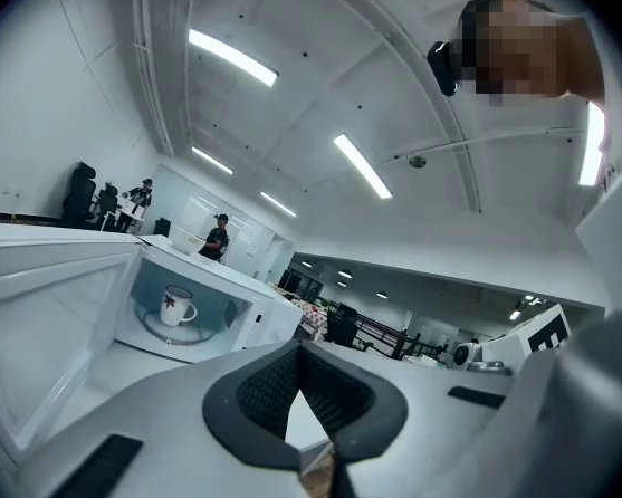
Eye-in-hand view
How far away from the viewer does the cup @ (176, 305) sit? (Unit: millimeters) The camera is 345 millimeters from the cup @ (176, 305).
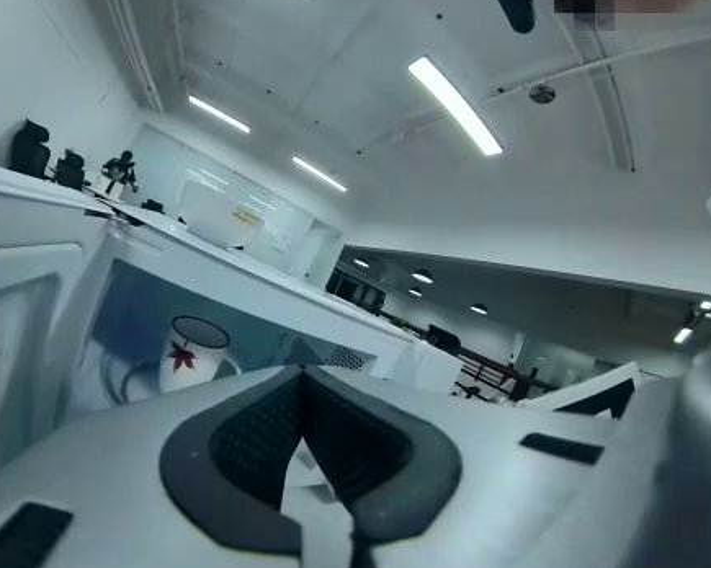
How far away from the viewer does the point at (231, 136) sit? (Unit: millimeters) The camera is 4309 millimeters from the point at (231, 136).
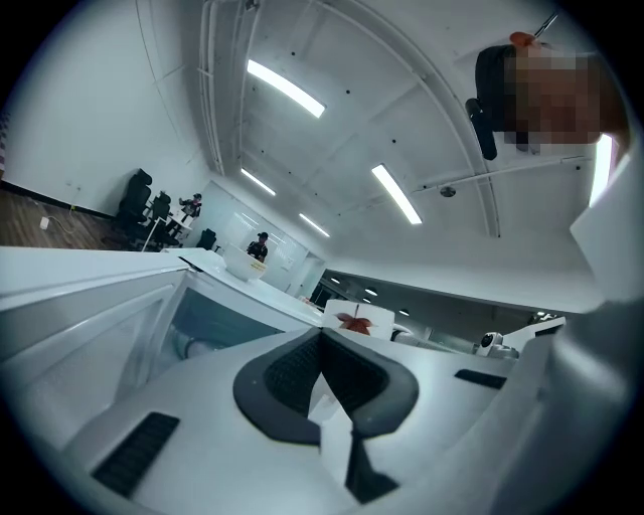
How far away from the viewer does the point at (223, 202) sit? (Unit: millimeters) The camera is 4504 millimeters from the point at (223, 202).
